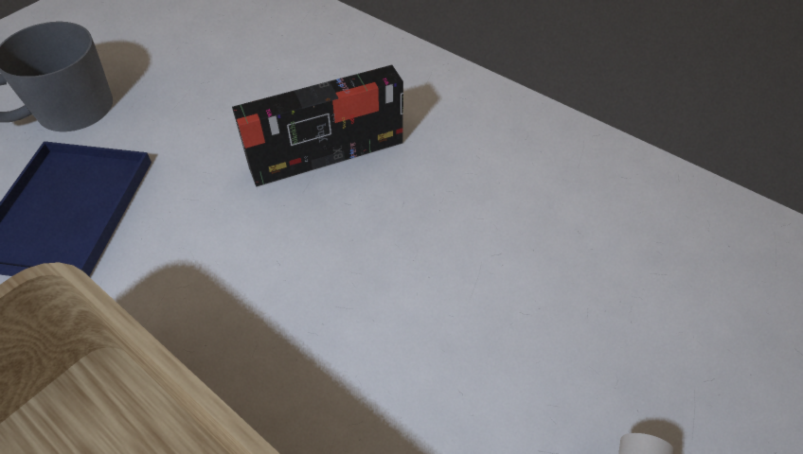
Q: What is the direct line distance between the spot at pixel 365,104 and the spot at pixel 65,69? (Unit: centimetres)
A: 26.4 centimeters
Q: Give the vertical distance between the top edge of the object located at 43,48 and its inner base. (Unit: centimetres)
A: 6.6 centimeters
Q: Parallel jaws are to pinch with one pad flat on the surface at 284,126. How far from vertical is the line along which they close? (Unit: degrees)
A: 90 degrees
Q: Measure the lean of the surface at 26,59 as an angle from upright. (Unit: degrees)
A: 5 degrees
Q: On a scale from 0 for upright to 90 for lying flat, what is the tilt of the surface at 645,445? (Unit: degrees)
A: 72 degrees
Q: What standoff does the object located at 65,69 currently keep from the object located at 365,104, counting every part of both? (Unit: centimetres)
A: 16.1 centimeters
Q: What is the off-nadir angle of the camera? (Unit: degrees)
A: 38 degrees
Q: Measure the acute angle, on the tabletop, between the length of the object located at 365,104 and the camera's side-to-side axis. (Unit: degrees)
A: 23 degrees
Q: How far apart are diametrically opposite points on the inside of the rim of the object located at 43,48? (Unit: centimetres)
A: 7.9 centimeters
